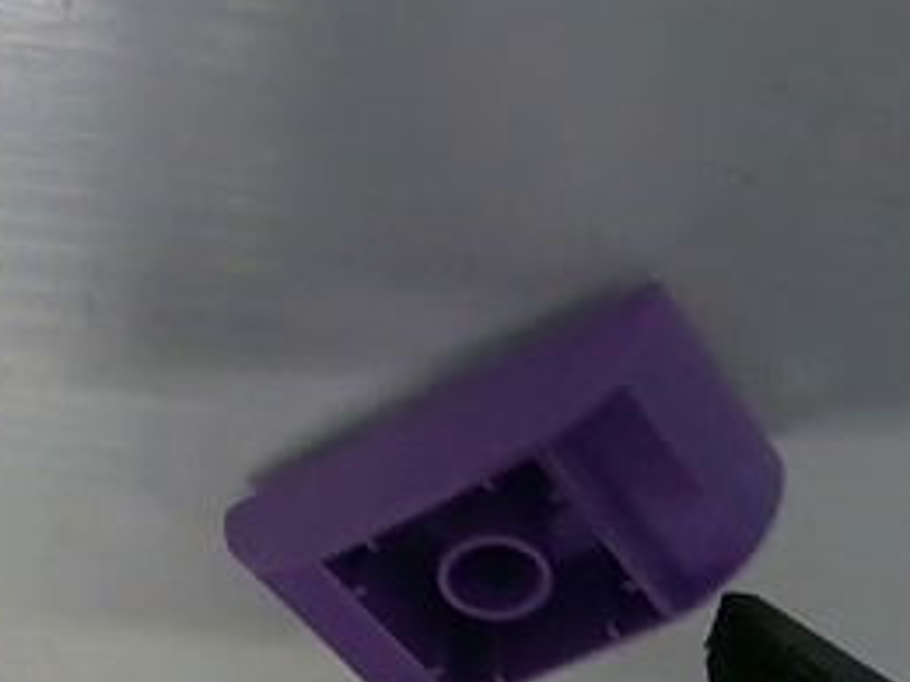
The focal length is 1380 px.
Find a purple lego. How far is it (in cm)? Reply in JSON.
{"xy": [586, 484], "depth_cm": 14.8}
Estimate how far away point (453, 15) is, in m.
0.14
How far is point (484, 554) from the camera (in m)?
0.16
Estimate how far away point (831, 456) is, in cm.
17.0
